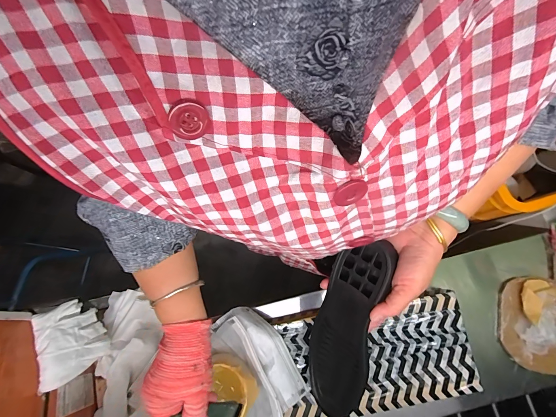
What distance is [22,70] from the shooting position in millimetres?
136

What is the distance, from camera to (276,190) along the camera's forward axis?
196mm

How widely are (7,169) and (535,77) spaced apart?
1.725 m

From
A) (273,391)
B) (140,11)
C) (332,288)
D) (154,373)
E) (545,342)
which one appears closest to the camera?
(140,11)

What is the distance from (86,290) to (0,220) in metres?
0.487

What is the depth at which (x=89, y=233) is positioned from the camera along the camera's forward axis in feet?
4.170

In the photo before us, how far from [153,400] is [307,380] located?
0.830ft

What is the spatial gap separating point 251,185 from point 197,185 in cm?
3.6

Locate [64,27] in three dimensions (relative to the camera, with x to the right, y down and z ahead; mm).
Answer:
(-103, -87, 133)

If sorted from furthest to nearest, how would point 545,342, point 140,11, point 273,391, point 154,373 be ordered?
point 545,342 > point 273,391 > point 154,373 > point 140,11

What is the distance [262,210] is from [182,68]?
0.329 ft

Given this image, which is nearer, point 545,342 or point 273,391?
point 273,391

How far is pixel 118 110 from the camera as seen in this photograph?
15.3 cm

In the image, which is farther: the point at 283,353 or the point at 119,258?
the point at 283,353

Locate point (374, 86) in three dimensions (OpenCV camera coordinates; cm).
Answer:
(5.3, -6.7, 15.1)

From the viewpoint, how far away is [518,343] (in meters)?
0.465

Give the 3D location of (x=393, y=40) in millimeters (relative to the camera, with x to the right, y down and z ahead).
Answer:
(57, -83, 136)

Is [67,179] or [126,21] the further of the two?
[67,179]

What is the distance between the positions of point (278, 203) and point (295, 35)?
0.342ft

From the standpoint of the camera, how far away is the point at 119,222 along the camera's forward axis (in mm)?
280

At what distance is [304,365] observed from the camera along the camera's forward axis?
0.446 metres

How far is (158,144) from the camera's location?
6.50 inches

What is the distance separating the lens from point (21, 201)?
123.9cm
